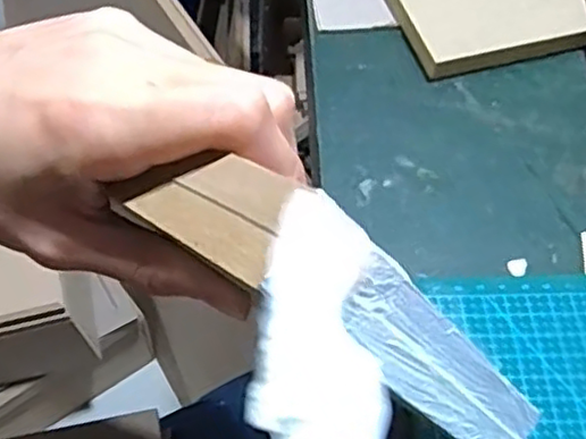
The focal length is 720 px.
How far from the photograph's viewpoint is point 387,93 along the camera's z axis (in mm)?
410

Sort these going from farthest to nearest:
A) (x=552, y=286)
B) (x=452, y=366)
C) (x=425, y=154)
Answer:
(x=425, y=154) → (x=552, y=286) → (x=452, y=366)

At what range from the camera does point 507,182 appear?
37.9cm

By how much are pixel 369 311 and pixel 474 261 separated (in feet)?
0.621

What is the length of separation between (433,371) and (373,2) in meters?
0.301

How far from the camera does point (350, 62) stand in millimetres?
421

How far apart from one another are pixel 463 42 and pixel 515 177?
85 millimetres

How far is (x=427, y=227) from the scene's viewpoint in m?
0.361

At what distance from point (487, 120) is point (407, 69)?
54 mm

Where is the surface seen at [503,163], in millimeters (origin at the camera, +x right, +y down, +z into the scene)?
(107, -27, 385)

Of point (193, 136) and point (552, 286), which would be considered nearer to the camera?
point (193, 136)

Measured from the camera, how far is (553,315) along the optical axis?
0.331 metres

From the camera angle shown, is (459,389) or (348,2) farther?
(348,2)

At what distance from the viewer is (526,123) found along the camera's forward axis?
404 millimetres

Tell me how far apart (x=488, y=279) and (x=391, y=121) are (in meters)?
0.104

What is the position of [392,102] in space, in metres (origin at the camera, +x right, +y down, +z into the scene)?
(0.053, -0.062, 0.405)

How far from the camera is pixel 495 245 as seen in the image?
0.356 meters

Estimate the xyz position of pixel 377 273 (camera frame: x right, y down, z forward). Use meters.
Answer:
(0.020, 0.013, 0.172)

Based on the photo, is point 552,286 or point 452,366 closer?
point 452,366

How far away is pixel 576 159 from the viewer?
1.282 ft

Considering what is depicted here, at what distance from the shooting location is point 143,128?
7.04 inches

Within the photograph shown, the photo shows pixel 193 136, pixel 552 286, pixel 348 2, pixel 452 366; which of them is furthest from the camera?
pixel 348 2

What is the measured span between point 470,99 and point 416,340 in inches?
9.71
